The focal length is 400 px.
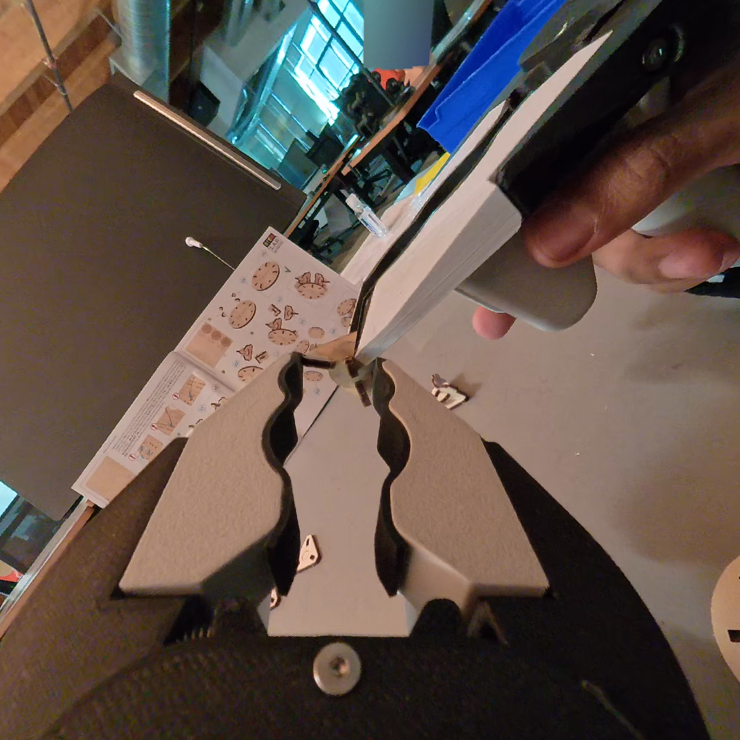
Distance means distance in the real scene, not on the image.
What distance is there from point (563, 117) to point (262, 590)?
120mm

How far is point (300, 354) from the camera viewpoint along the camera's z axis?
0.457 feet

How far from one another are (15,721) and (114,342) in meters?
0.460

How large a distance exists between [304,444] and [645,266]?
33.3 cm

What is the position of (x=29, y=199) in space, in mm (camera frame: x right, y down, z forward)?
(-397, -195, 449)

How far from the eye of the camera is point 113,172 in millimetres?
468

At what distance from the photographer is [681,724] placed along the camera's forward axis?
0.048 metres

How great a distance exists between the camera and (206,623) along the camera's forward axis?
0.194ft

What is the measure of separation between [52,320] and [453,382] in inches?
17.29

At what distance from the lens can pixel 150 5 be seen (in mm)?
3492

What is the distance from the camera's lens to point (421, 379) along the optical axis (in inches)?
12.71

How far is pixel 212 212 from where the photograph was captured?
47.5 cm

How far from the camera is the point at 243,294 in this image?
44.5cm

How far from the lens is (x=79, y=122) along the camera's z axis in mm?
476

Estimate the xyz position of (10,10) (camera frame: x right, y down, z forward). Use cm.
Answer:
(-295.3, -290.6, 326.8)

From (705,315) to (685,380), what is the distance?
1.34 inches

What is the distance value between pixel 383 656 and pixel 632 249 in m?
0.158

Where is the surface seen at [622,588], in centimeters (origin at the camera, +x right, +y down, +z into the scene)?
(4.0, 3.5, 6.4)
